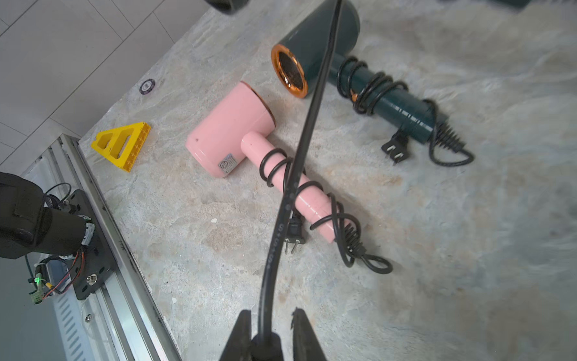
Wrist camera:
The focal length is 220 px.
* **distance from camera to the spot at pixel (319, 267) (centimeters):** 24.8
* **the spot at pixel (271, 73) range from camera (centimeters):** 39.8
* **dist the spot at pixel (352, 73) to the spot at pixel (215, 172) (centimeters):** 21.0
* **the spot at pixel (113, 339)–the spot at pixel (271, 73) distance (centimeters):** 45.1
* **point-to-point distance the spot at pixel (247, 184)–the spot at pixel (506, 176) (centimeters):** 29.4
* **the spot at pixel (506, 176) camera depth (centimeters):** 24.6
* **the spot at pixel (247, 184) camera depth (centimeters):** 31.6
